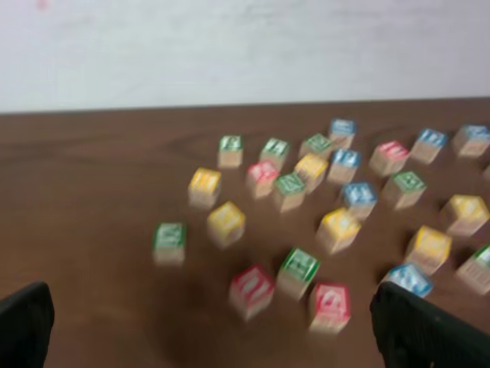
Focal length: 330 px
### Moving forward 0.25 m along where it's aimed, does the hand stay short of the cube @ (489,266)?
no

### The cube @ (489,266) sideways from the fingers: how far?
272 mm to the right

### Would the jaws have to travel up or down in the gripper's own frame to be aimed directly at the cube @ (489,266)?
down

